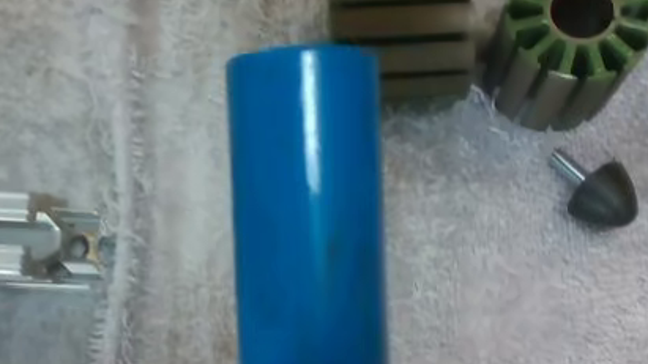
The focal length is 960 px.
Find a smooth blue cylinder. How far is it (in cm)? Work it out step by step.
Pixel: (306, 139)
Endpoints: (239, 331), (386, 324)
Apparent size = sqrt((386 - 239)^2 + (331 - 324)^2) = 147 px
True size ≈ 1.4 cm
Depth = focal length * true size / apparent size = 960 * 1.4 / 147 = 9.1 cm
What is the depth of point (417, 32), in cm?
26.6
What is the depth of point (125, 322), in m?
0.28
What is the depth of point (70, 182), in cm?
29.8
